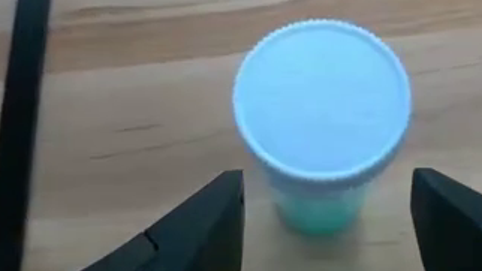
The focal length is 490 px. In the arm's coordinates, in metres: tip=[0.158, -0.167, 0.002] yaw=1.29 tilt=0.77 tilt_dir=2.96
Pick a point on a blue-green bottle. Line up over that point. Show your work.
Blue-green bottle: at (322, 120)
Going straight down, the gripper lands at: (335, 187)
Gap right in the picture ≈ -0.002 m
Gap up in the picture ≈ 0.003 m
Picture right, in the arm's axes = (cos(yaw), sin(yaw)) = (cos(1.29), sin(1.29)) = (0.277, 0.961)
Picture up, in the arm's axes = (-sin(yaw), cos(yaw)) = (-0.961, 0.277)
Move = gap right × picture right + gap up × picture up = -0.002 × (0.277, 0.961) + 0.003 × (-0.961, 0.277) = (-0.003, -0.001) m
Goal = tip + move = (0.158, -0.167) + (-0.003, -0.001) = (0.155, -0.168) m
Distance to move = √((-0.003)² + (-0.001)²) = 0.003 m
Already lined up (within 0.02 m)? 0.003 < 0.02, so yes
